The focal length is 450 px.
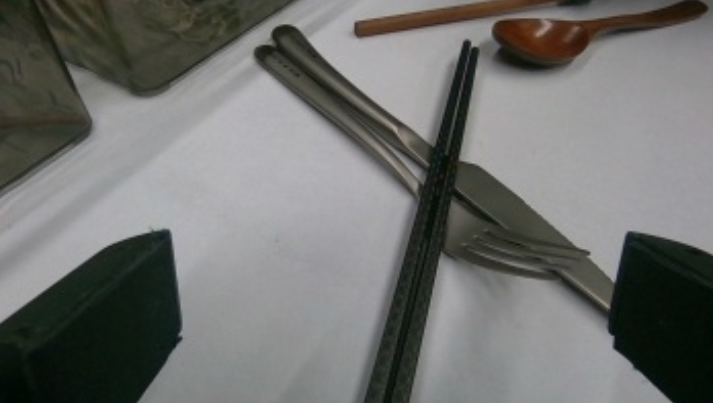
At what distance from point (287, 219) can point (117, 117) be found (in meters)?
0.100

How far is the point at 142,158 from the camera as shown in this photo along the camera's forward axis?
7.37 inches

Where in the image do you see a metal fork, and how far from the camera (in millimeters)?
[519,248], 163 millimeters

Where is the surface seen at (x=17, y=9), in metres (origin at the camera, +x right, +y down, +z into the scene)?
(-0.114, -0.064, 0.150)

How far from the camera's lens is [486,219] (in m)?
0.174

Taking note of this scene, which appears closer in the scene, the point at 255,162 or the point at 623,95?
the point at 255,162

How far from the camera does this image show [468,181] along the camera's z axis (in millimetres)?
186

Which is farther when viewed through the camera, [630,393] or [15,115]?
[15,115]

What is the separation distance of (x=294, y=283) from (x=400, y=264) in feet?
0.128

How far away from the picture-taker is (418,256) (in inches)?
6.26

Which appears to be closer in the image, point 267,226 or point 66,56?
point 267,226

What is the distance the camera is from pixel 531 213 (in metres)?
0.175

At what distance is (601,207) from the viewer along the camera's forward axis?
0.611 feet

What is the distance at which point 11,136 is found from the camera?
16.3 cm

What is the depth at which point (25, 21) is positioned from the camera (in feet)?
0.504

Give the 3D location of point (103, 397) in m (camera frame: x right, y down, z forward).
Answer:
(-0.037, 0.029, 0.063)

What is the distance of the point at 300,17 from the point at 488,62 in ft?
0.379

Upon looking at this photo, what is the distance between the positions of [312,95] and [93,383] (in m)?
0.174
